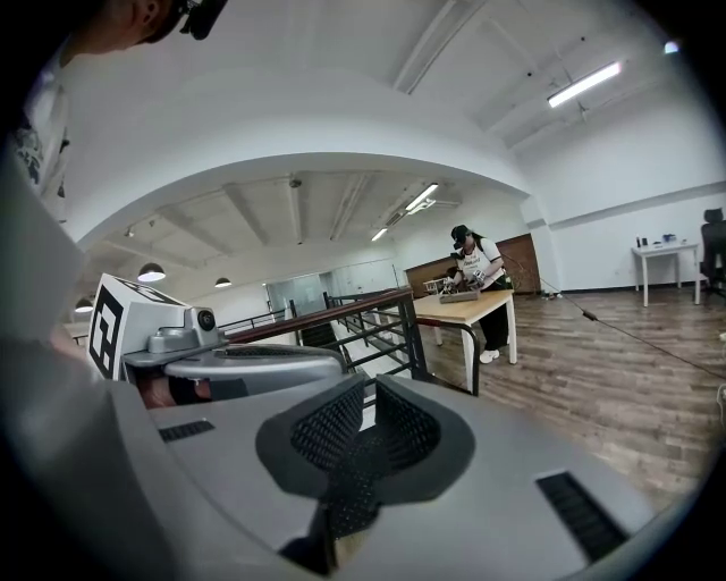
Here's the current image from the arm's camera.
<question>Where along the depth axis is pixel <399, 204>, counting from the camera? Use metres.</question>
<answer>I'd estimate 4.840 metres.</answer>
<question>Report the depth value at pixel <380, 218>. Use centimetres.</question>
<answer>Depth: 589.9 centimetres.</answer>
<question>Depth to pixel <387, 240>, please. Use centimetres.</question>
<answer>Estimated at 731.3 centimetres.</answer>
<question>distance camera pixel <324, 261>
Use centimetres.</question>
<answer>690.0 centimetres from the camera.</answer>
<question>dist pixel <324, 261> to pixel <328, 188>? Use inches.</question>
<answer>Roughly 136.4 inches in a straight line.</answer>
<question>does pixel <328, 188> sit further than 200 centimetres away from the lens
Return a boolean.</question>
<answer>true</answer>
